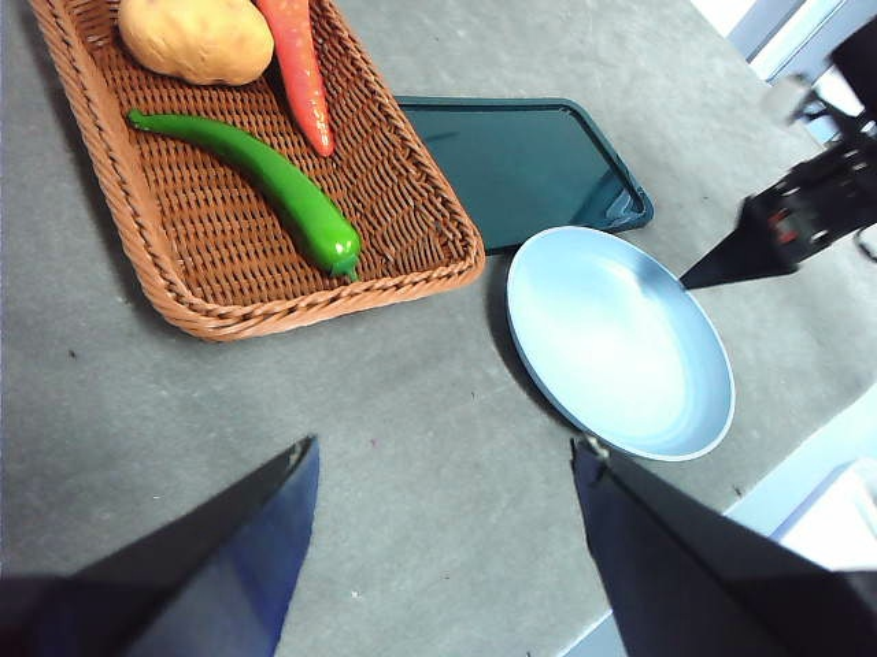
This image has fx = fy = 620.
If a hook dragged the wicker basket at (221,267) horizontally until it lined up with the picture's centre, would it move left or right? Return JSON.
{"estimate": "right"}

If you faced the camera, which of your ears, left or right, would be nearer to the plate at (622,349)? Return JSON.
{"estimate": "left"}

